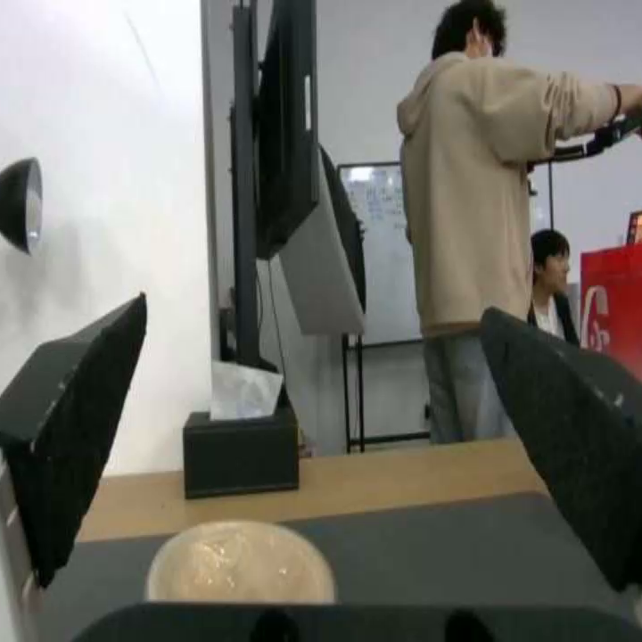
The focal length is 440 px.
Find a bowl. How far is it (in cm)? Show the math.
Location: (242, 562)
Edges: (152, 561), (327, 561)
Span in pixels = 327 − 152 = 175 px
Physical span ≈ 15.8 cm
Depth = focal length × physical span ÷ span in pixels = 440 × 15.8 ÷ 175 = 39.7 cm
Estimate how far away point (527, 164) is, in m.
1.341
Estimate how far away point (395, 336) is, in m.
2.986
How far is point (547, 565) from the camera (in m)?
0.492
